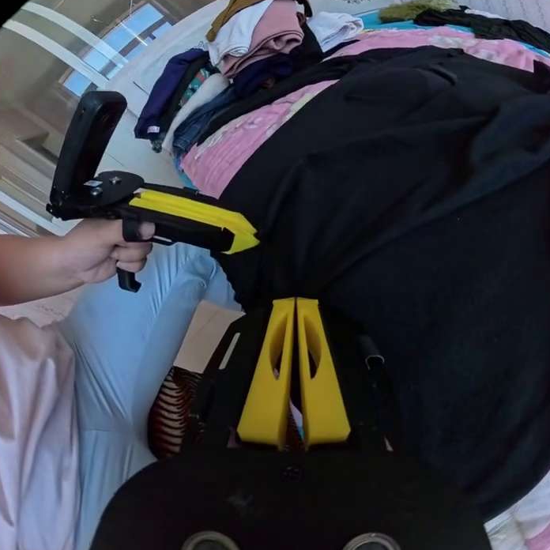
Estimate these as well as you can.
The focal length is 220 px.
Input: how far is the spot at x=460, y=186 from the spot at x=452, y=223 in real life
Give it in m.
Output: That's roughly 0.039 m.
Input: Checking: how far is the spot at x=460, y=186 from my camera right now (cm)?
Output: That's 15.0 cm.
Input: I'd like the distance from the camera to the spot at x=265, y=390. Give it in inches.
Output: It's roughly 2.7 in from the lens.
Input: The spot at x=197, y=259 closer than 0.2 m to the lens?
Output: no
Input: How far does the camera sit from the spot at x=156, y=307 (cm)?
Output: It's 41.6 cm away.
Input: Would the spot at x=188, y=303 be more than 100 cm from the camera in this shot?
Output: no
